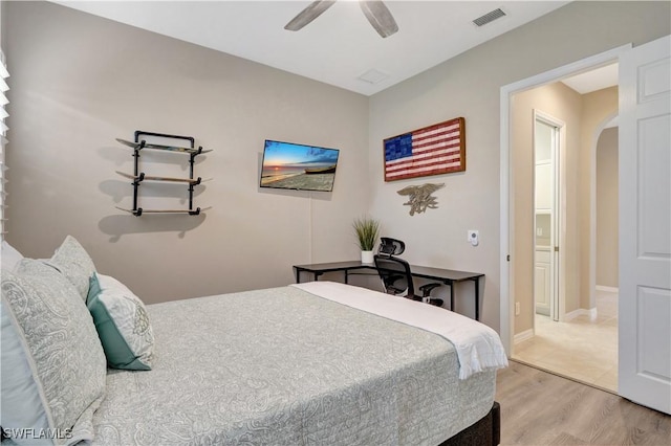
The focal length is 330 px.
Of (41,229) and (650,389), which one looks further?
(41,229)

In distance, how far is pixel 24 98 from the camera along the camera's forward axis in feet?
7.80

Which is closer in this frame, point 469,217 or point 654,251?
point 654,251

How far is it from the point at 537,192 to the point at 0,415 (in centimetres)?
489

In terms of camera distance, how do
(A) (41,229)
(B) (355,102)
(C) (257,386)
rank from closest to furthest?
(C) (257,386) < (A) (41,229) < (B) (355,102)

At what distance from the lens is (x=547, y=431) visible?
1867 millimetres

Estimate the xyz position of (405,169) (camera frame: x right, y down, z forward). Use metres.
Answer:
(0.80, -0.62, 3.76)

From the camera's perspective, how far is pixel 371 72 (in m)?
3.62

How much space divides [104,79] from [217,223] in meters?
1.48

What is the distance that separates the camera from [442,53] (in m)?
3.23

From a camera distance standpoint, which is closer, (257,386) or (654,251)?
(257,386)

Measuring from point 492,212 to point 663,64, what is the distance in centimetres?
144

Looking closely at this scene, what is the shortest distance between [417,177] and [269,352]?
2842 mm

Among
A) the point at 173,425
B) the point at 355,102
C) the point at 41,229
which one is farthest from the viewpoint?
the point at 355,102

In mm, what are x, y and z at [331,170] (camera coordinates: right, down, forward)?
(-44, -634, 3910)

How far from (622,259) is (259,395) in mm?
2480

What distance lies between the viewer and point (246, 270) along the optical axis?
3340 millimetres

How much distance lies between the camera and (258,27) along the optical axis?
2793 mm

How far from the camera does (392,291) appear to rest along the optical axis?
9.77 feet

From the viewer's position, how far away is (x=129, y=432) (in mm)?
797

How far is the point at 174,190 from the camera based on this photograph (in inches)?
117

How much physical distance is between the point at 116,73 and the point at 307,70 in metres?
1.80

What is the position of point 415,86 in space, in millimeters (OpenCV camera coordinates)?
(903, -1540, 3676)
